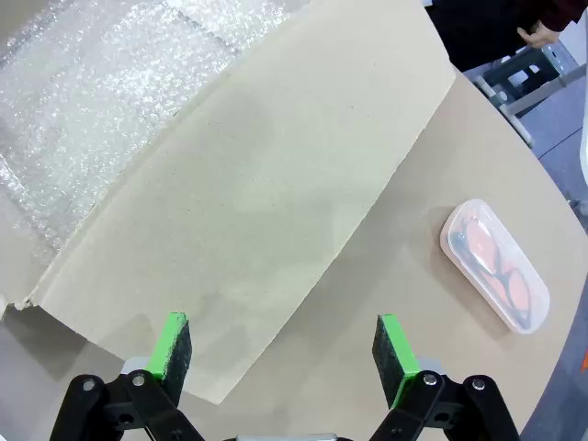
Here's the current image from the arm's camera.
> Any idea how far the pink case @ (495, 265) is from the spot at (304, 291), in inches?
approximately 8.2 inches
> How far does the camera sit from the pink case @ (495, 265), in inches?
approximately 11.3 inches
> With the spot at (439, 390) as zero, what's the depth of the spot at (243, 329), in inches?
approximately 4.2 inches
